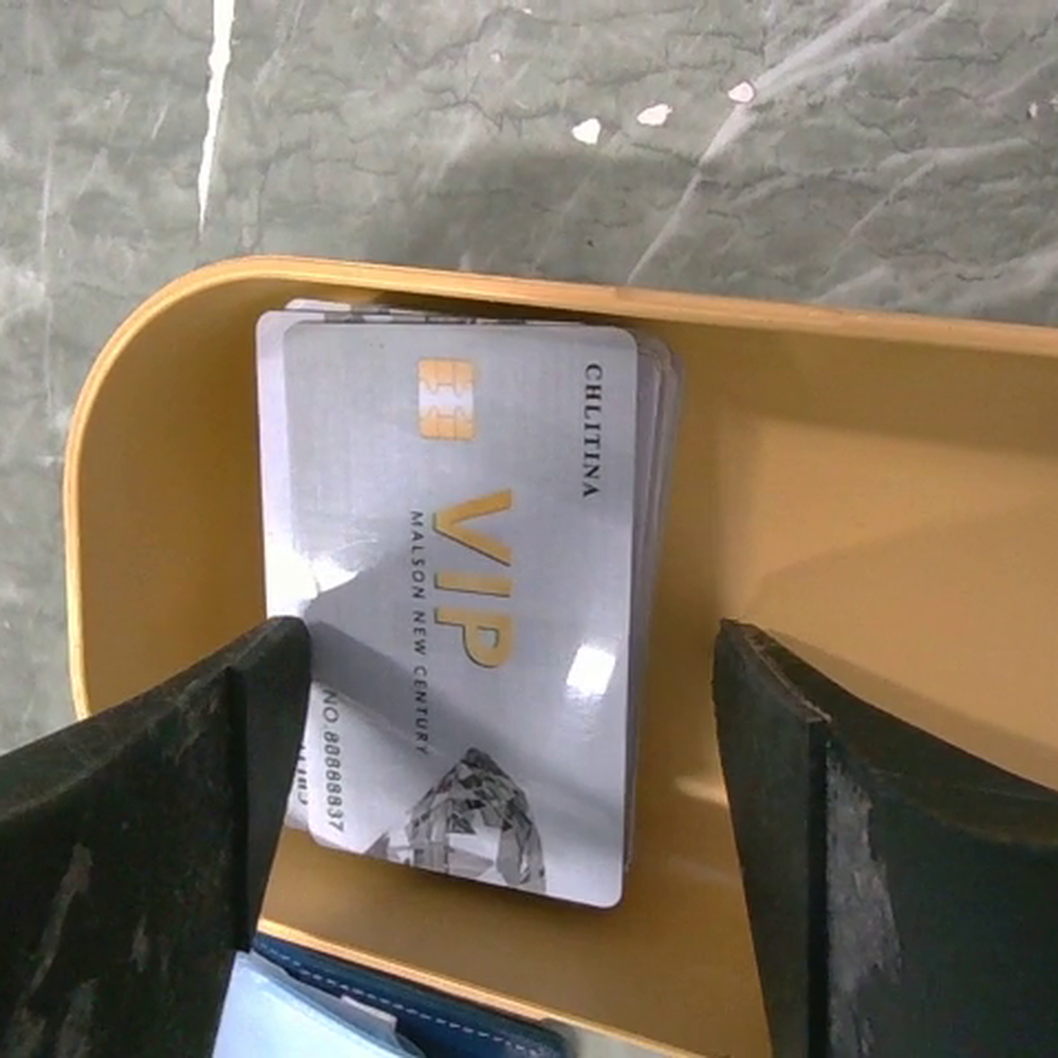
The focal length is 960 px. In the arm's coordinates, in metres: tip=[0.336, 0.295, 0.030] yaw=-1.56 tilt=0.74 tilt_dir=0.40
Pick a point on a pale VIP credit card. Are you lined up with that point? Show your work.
Pale VIP credit card: at (450, 435)
Where the gripper would land if lowered straight down: (511, 644)
Error right in the image ≈ -0.005 m
Error up in the image ≈ 0.033 m
Image right, in the arm's axes = (cos(yaw), sin(yaw)) = (cos(-1.56), sin(-1.56)) = (0.011, -1.000)
Image up, in the arm's axes = (-sin(yaw), cos(yaw)) = (1.000, 0.011)
Move = error right × image right + error up × image up = -0.005 × (0.011, -1.000) + 0.033 × (1.000, 0.011) = (0.033, 0.005) m
Goal = tip + move = (0.336, 0.295) + (0.033, 0.005) = (0.369, 0.300) m
Distance to move = √(0.033² + 0.005²) = 0.033 m
Lined up (within 0.02 m)? 0.033 ≥ 0.02, so no
